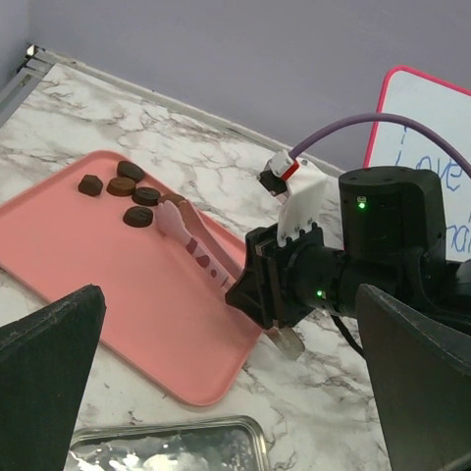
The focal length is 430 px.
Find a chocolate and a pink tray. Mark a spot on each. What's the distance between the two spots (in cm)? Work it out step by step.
Chocolate: at (90, 186), depth ≈ 50.9 cm
Pink tray: at (56, 237), depth ≈ 46.3 cm
Difference in the image plane ≈ 6.5 cm
Depth difference = 50.9 − 46.3 = 4.6 cm
Distance = √(difference in the image plane² + depth difference²) = √(6.5² + 4.6²) = 8.0 cm
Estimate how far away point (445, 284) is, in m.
0.306
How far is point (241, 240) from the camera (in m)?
0.559
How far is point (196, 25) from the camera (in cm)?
64.1
